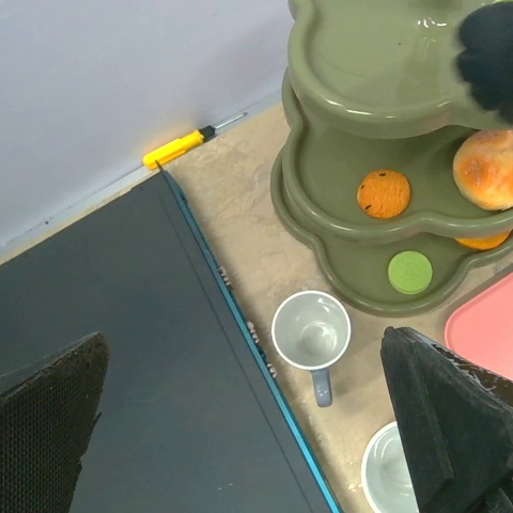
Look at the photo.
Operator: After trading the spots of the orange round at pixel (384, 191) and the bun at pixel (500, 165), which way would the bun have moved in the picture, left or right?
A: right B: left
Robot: B
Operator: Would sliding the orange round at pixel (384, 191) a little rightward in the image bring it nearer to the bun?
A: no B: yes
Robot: B
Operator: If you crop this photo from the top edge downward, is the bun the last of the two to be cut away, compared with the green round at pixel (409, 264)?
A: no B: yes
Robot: A
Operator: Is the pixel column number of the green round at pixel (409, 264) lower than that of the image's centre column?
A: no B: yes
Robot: A
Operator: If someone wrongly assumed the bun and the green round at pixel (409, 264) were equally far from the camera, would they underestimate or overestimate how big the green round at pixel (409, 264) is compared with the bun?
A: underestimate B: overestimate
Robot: A
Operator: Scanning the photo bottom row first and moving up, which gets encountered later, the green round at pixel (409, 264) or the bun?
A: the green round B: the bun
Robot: B
